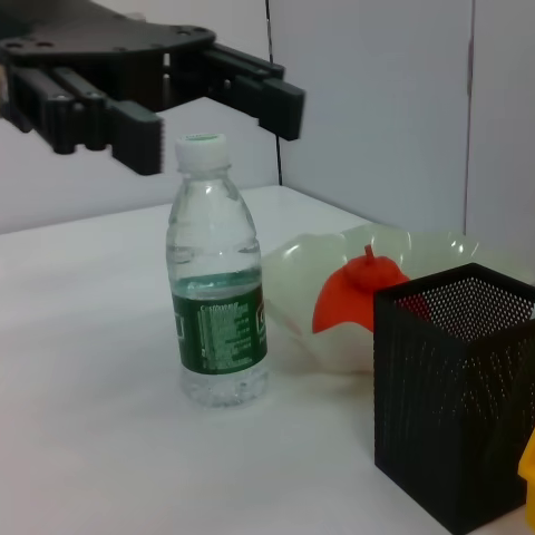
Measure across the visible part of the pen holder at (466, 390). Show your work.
Actual size ≈ 13.1 cm
Opposite edges: (419, 504), (488, 268)
Apparent size = √((488 - 419)² + (504 - 268)²) = 246 px
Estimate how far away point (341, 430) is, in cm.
42.3
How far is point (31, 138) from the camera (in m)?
0.82
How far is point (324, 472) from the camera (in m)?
0.39
